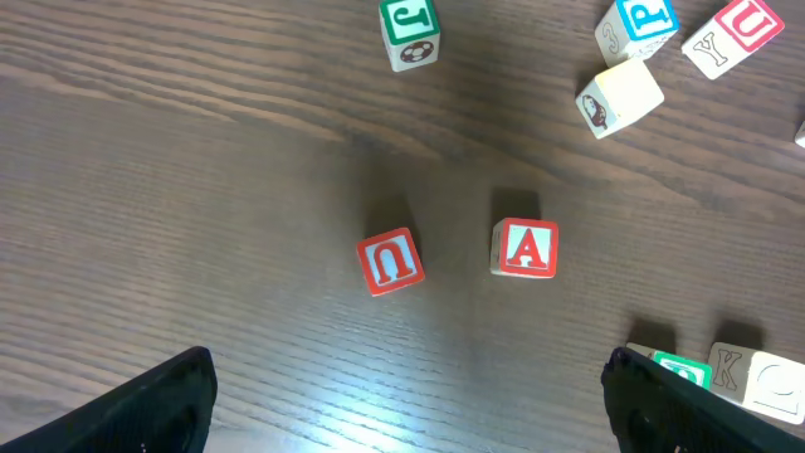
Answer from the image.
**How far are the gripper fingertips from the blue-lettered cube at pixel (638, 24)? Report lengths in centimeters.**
24.4 cm.

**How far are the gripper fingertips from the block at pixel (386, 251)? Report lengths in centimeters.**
12.4 cm.

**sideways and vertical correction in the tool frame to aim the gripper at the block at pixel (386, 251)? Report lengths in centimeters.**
Left: 0.9 cm, then down: 3.5 cm.

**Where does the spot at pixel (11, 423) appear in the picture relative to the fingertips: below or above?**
Below.

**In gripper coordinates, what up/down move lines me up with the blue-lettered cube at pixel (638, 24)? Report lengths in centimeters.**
Up: 7.4 cm.

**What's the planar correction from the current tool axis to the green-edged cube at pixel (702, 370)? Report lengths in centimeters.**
Right: 15.4 cm, then down: 8.6 cm.

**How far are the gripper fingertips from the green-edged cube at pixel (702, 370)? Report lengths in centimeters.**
19.5 cm.

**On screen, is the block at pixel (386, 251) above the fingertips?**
Yes.

